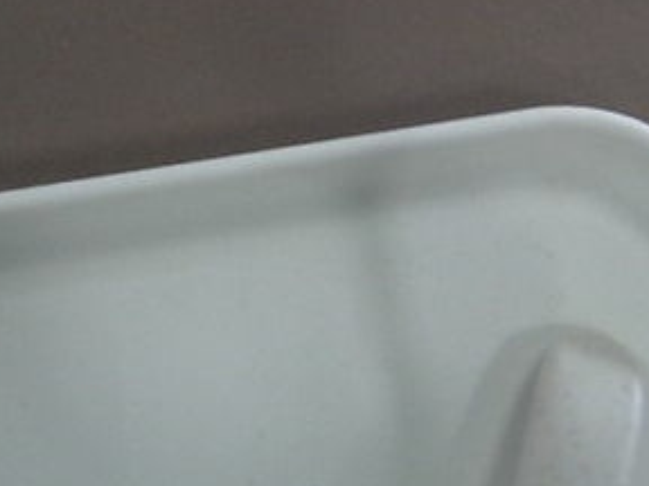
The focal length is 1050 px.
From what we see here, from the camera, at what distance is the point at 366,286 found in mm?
178

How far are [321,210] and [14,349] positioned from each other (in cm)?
5.4

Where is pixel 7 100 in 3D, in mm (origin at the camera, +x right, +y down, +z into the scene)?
(-53, -24, 182)

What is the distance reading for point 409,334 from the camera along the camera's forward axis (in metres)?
0.177

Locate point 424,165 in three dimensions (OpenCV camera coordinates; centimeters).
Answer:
(1.7, -1.3, 17.3)

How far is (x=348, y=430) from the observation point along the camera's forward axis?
6.94 inches

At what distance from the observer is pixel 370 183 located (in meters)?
0.176

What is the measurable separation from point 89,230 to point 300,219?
3.4 cm

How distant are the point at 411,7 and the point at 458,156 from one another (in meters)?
0.030

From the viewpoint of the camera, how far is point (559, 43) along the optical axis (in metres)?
0.180

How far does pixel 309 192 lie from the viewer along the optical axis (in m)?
0.176

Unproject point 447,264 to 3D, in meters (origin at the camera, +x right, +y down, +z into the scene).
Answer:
(0.021, 0.004, 0.178)

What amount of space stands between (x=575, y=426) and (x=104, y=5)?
0.352 feet

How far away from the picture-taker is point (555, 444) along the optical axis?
6.86 inches

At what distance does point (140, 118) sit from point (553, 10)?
0.074 meters

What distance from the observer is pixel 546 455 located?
174 mm

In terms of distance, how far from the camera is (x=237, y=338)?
17.8 centimetres

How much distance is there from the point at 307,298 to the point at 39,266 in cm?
4.4
